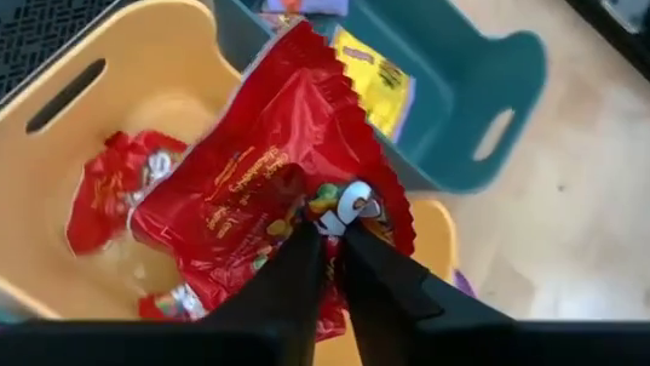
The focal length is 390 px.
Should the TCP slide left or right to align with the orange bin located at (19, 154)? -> It's left for the orange bin located at (19, 154).
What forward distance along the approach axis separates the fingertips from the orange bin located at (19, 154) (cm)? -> Looks like 6.2 centimetres.
